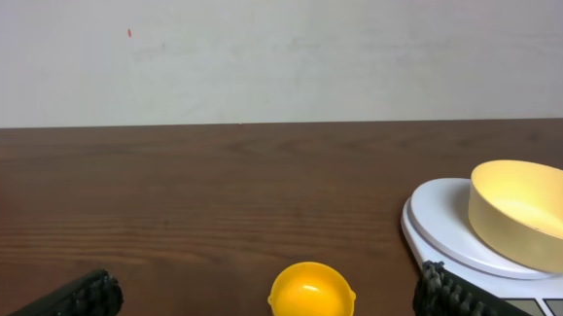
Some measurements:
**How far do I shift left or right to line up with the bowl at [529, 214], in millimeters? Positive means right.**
254

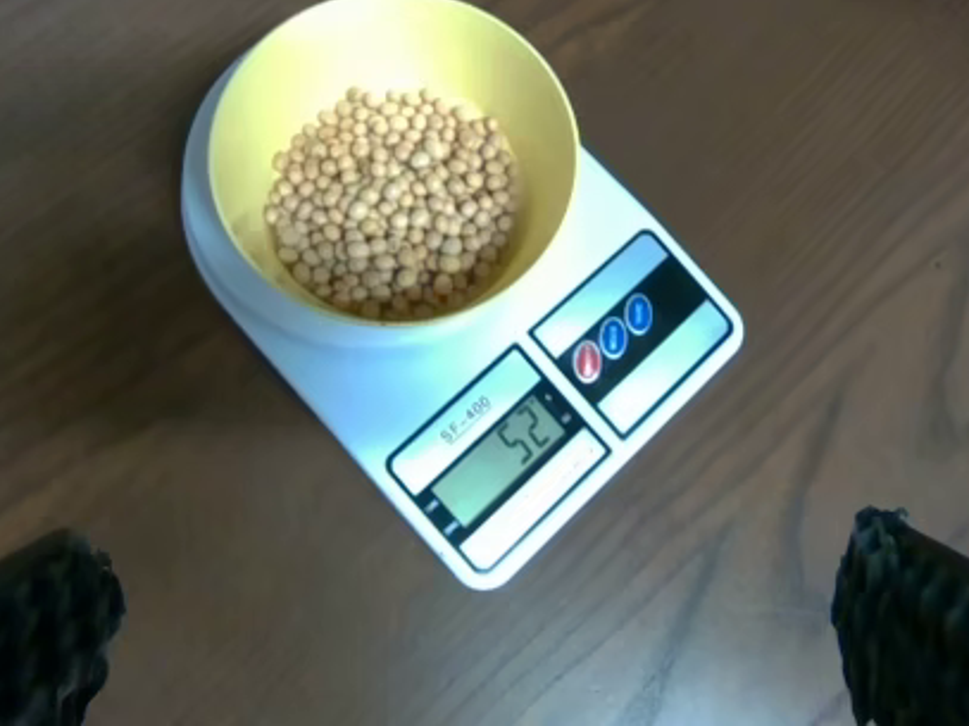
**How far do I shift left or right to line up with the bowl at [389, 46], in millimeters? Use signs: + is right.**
-32

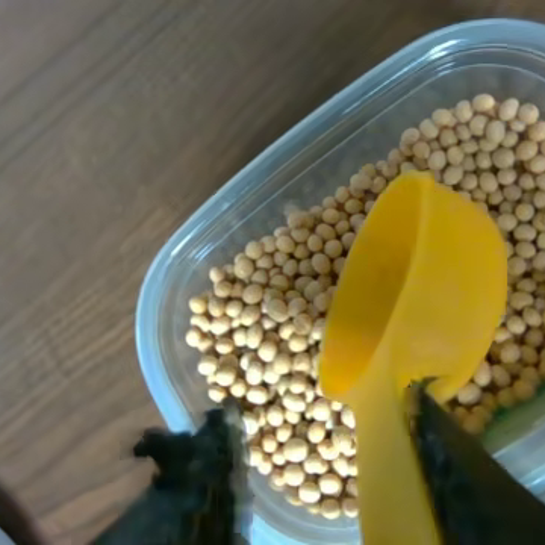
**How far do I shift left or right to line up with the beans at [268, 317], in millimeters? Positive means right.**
-14

